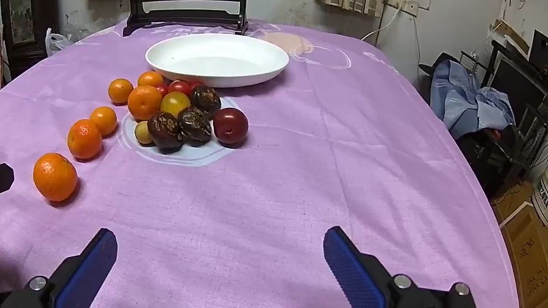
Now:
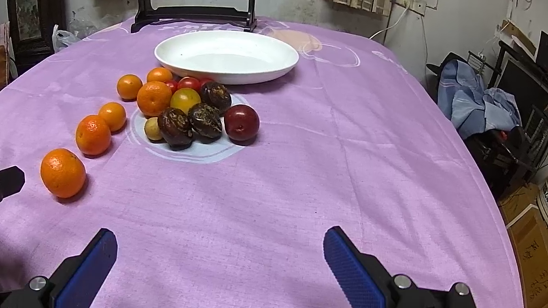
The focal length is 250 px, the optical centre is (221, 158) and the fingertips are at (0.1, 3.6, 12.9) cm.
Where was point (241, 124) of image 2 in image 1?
[230, 127]
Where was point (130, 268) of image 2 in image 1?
[121, 270]
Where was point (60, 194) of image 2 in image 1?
[52, 198]
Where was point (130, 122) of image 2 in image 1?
[121, 126]
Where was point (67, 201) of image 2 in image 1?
[60, 205]
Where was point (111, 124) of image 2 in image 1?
[103, 128]
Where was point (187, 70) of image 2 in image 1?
[177, 73]
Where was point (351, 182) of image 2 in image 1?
[340, 184]
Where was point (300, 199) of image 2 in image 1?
[289, 200]
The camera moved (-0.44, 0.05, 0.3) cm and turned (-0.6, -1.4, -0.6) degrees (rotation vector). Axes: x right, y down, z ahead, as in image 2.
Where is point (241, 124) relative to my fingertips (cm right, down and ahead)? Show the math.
Match in image 1: (230, 127)
Lens distortion: small
Without the rotation = (230, 127) rotated by (0.6, 1.4, 0.6) degrees = (236, 124)
Parallax in x = 236 - 241 = -5 px, too small to triangulate
Estimated depth ≈ 25.2 cm
Right of the camera = (x - centre x) × depth / focal length = (241 - 221) × 25.2 / 250 = 2.0 cm
Down from the camera = (y - centre y) × depth / focal length = (124 - 158) × 25.2 / 250 = -3.4 cm
From the fingertips = (right, down, depth) - fingertips = (2.0, -3.4, 25.2) - (0.1, 3.6, 12.9) = (1.9, -7.0, 12.3) cm
If I closed now, would that point be between the fingertips? no
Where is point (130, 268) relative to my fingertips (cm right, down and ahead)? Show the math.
Match in image 1: (121, 270)
Lens distortion: too large to triangulate
Estimated depth ≈ 15.0 cm
Right of the camera ≈ -6.2 cm
Down from the camera ≈ 7.5 cm
From the fingertips = (right, down, depth) - fingertips = (-6.2, 7.5, 15.0) - (0.1, 3.6, 12.9) = (-6.3, 3.9, 2.1) cm
If I closed now, would that point be between the fingertips? no
